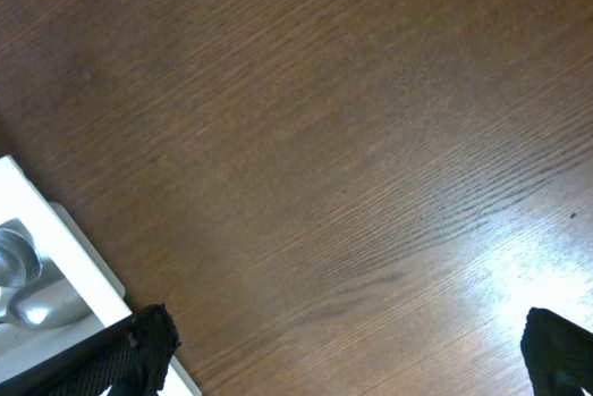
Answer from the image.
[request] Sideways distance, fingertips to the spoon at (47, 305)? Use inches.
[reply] Roughly 8.0 in left for the spoon at (47, 305).
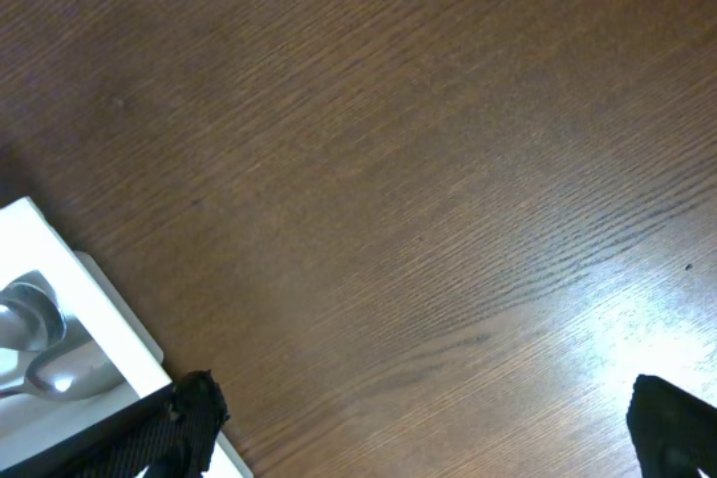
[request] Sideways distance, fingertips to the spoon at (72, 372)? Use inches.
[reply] Roughly 8.0 in left for the spoon at (72, 372).
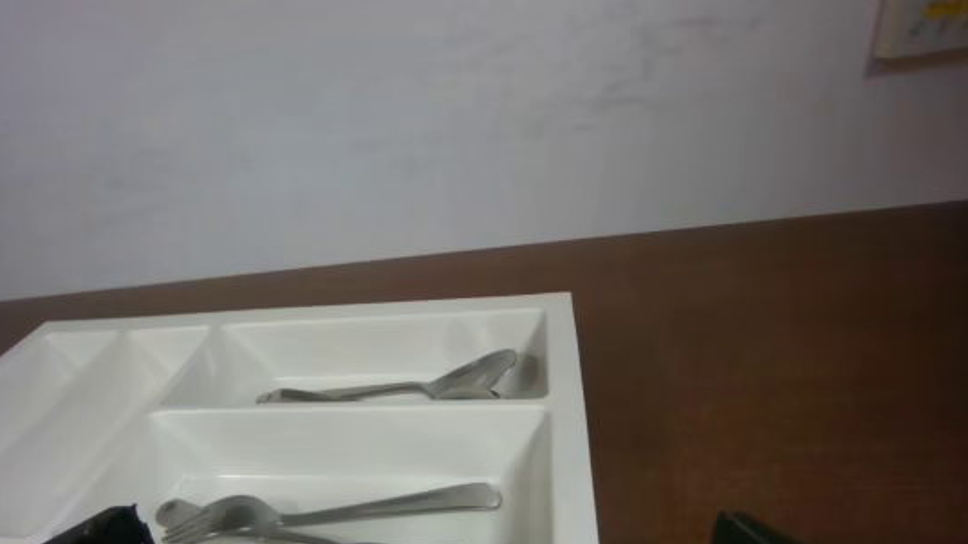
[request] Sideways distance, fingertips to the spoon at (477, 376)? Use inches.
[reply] Roughly 1.4 in right for the spoon at (477, 376).
